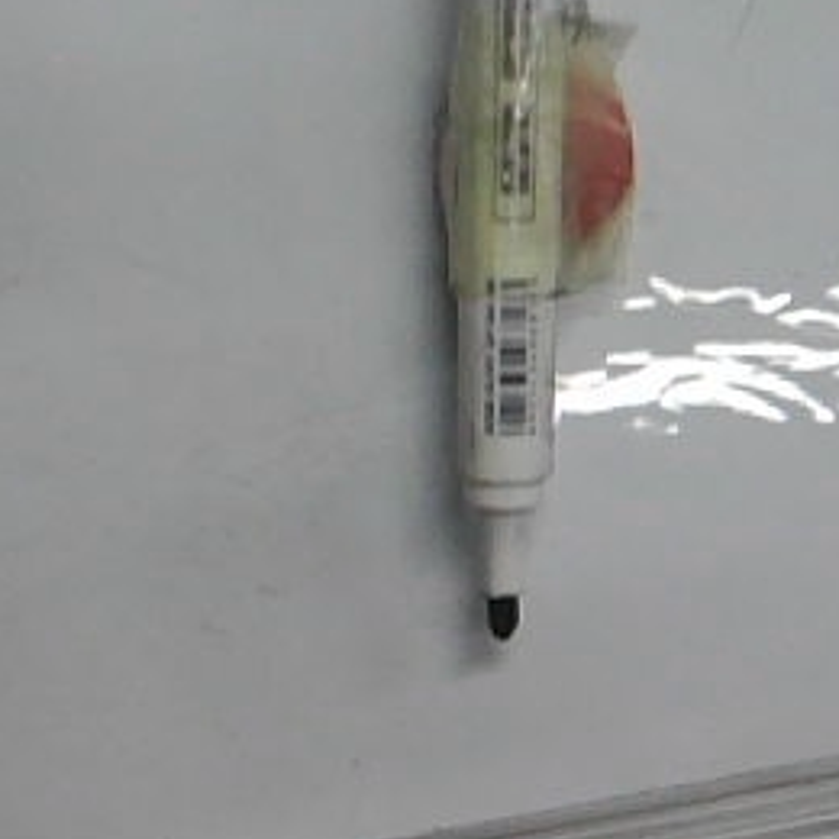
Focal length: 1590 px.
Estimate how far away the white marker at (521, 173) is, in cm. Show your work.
True span ≈ 1.5 cm
Edges: (455, 172), (558, 174)
Span in the image = √((558 − 455)² + (174 − 172)²) = 103 px
Depth = focal length × true span / span in the image = 1590 × 1.5 / 103 = 23.2 cm
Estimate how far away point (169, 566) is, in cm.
26.0
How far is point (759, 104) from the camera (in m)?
0.255
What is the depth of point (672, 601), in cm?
26.1
